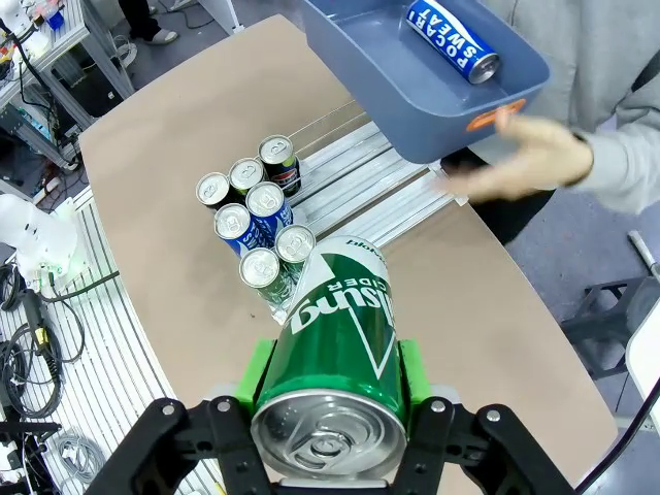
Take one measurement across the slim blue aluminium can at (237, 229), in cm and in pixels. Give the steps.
Actual span ≈ 4.8 cm
Edge pixels: (223, 239), (254, 220)
Span in the image = √((254 − 223)² + (239 − 220)²) = 36 px
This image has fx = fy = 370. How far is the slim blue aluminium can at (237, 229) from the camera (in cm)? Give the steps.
Distance from the camera = focal length × actual span / span in the image = 370 × 4.8 / 36 = 49.3 cm
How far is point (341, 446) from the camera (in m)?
0.099
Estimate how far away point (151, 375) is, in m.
0.702
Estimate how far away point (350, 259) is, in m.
0.166
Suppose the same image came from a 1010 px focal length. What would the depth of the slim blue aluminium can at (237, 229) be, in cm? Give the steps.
Distance from the camera = focal length × actual span / span in the image = 1010 × 4.8 / 36 = 134.7 cm
